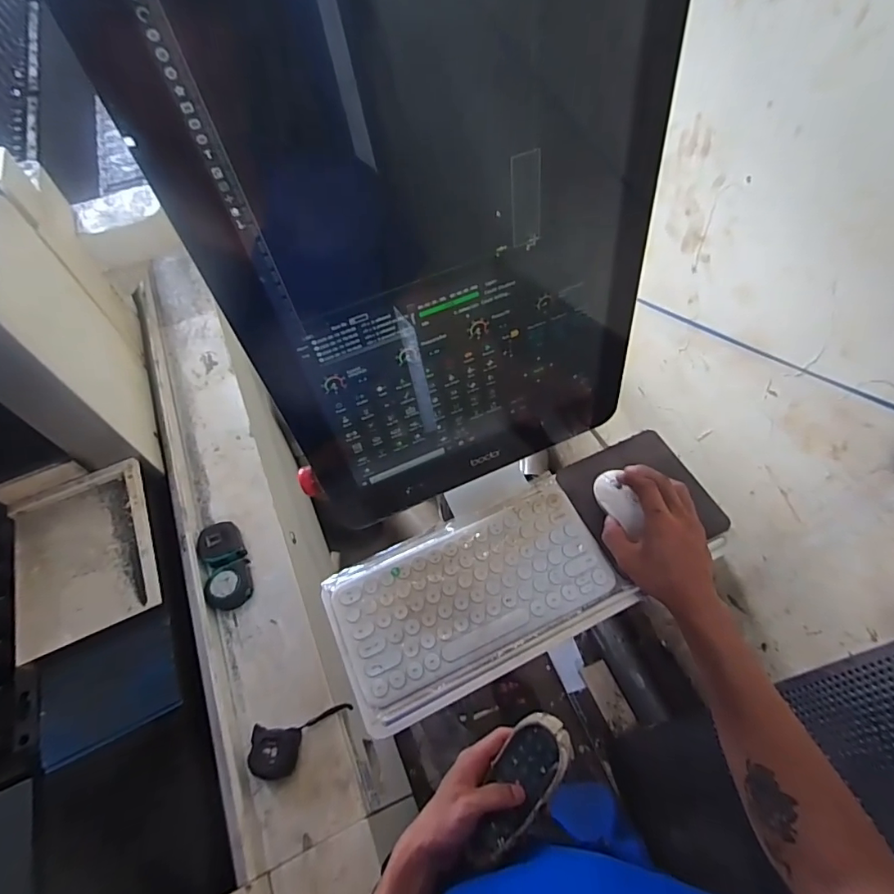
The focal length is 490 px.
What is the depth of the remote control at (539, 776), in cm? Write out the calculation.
Edges: (559, 720), (469, 863)
True size parallel to the image plane ~ 16.5 cm
Size in the image = sqrt((559 - 469)**2 + (863 - 720)**2) = 169 px
Depth = focal length * true size / size in the image = 490 * 16.5 / 169 = 47.8 cm
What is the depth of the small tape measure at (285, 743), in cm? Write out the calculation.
Edges: (251, 735), (352, 709)
True size parallel to the image plane ~ 15.4 cm
Size in the image = sqrt((352 - 251)**2 + (735 - 709)**2) = 104 px
Depth = focal length * true size / size in the image = 490 * 15.4 / 104 = 72.6 cm
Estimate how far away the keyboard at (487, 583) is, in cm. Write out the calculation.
Edges: (341, 655), (588, 530)
True size parallel to the image plane ~ 29.6 cm
Size in the image = sqrt((588 - 341)**2 + (655 - 530)**2) = 277 px
Depth = focal length * true size / size in the image = 490 * 29.6 / 277 = 52.4 cm
